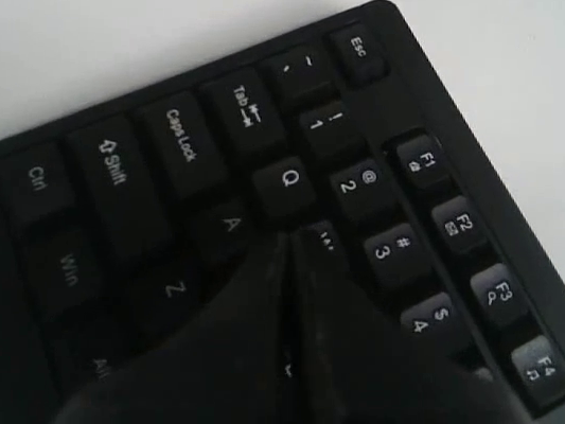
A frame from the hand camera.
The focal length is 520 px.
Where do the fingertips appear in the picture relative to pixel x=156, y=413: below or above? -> above
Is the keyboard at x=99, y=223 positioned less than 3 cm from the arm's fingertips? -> no
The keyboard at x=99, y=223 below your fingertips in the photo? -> no
